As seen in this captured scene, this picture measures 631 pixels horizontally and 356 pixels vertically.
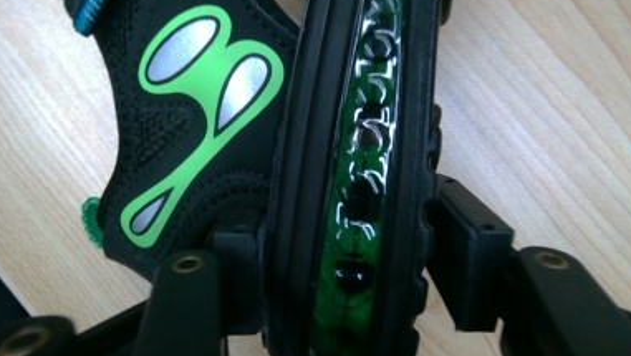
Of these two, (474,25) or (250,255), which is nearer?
(250,255)

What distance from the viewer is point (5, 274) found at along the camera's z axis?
130 mm

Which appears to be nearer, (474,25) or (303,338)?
(303,338)

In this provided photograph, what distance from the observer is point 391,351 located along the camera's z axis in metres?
0.058

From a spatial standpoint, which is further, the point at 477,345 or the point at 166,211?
the point at 477,345

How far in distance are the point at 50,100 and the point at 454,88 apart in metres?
0.151

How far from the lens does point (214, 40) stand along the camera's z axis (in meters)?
0.069

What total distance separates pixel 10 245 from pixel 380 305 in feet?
0.463

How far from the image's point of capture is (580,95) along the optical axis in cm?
14.0

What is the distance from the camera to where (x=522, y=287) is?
0.062m

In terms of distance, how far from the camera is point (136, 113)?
7.6 centimetres

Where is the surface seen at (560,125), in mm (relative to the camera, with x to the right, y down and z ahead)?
(96, -21, 139)

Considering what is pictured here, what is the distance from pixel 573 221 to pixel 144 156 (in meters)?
0.152

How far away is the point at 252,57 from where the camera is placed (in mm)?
68

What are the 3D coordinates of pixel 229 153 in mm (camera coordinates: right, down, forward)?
(-17, -5, 72)

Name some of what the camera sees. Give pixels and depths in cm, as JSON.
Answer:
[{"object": "sole", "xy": [355, 166], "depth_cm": 6.3}]

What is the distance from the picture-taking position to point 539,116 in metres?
0.139

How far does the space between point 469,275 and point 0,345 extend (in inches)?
2.95
